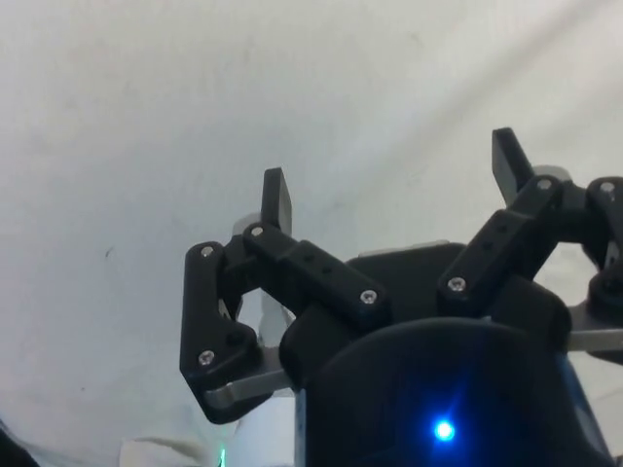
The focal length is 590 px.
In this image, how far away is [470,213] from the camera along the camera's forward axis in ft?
1.862

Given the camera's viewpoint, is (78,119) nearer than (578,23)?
No

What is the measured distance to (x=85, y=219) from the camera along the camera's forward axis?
554 millimetres

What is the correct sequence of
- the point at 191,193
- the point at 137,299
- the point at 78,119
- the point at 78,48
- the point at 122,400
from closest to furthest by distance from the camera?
the point at 78,48 < the point at 78,119 < the point at 191,193 < the point at 137,299 < the point at 122,400

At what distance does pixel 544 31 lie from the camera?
462 mm

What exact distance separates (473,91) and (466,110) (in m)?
0.016

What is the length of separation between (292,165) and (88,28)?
193mm

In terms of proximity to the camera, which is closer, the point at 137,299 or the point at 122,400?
the point at 137,299

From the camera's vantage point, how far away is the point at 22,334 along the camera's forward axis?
0.642 m

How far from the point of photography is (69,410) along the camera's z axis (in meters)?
0.725

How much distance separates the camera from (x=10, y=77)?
0.470 meters

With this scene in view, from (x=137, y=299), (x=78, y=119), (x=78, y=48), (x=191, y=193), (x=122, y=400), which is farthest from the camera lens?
(x=122, y=400)

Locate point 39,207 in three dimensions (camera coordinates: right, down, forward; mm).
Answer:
(-250, -33, 545)

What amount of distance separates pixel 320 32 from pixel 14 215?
0.326 m

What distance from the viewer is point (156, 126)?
0.500 meters

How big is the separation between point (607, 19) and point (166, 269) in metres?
0.443

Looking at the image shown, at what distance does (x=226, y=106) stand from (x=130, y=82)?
7.7cm

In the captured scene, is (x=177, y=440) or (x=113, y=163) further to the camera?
(x=177, y=440)

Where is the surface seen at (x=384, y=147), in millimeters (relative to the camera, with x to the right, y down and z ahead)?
(62, -85, 519)

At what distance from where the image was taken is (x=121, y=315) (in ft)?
2.073

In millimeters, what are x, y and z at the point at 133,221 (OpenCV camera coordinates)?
(-168, -21, 558)

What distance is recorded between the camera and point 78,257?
1.909 feet

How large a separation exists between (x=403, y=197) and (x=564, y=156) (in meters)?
0.145
